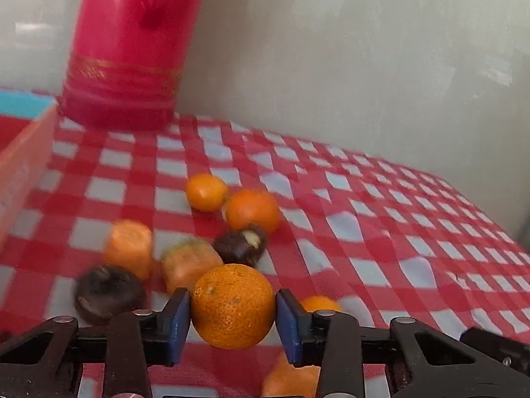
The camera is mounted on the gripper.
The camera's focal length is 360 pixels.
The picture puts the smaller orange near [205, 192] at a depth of 0.286 metres.
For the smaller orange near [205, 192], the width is 0.033 metres.
